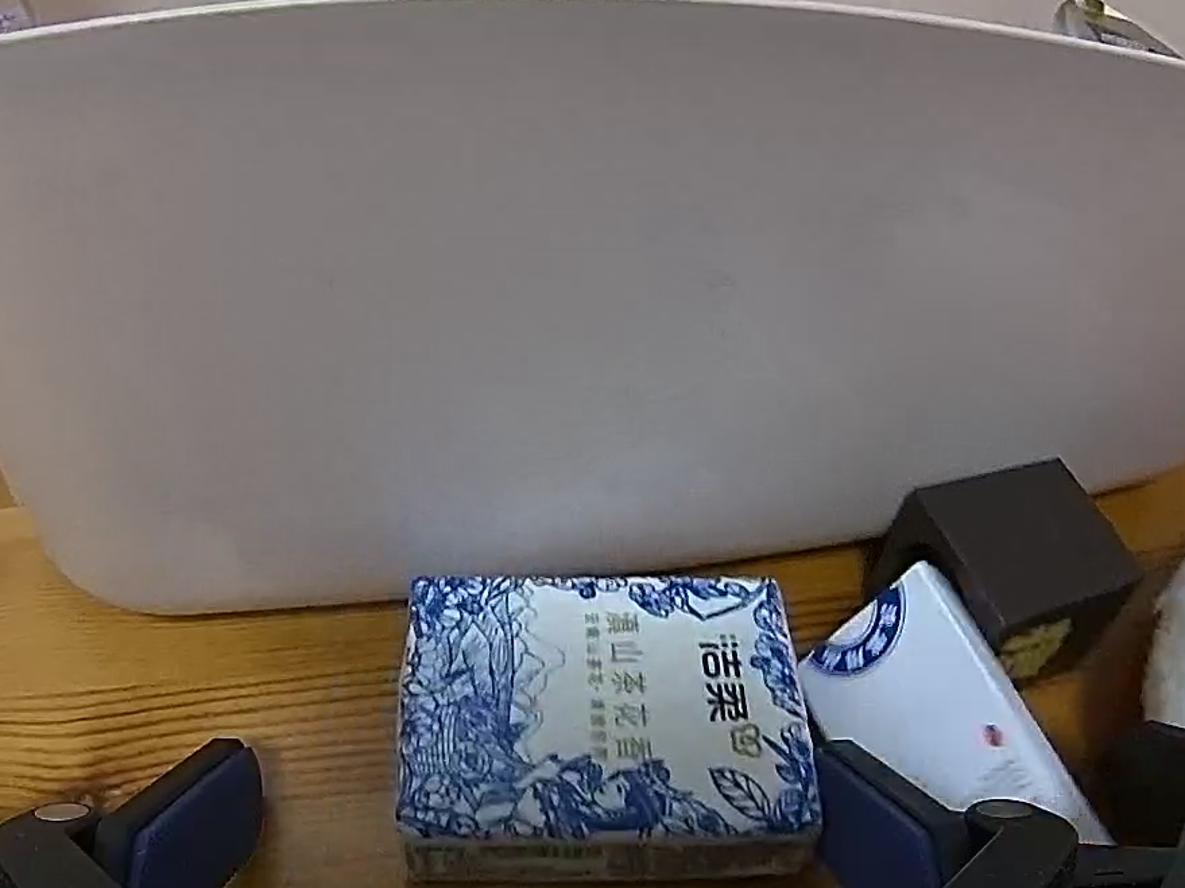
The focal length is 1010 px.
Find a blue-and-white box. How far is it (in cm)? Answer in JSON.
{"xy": [624, 724], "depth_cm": 15.0}
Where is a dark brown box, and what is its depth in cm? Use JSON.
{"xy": [1037, 565], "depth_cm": 16.5}
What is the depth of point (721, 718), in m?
0.151
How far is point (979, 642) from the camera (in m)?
0.157
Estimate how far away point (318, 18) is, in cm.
9.0
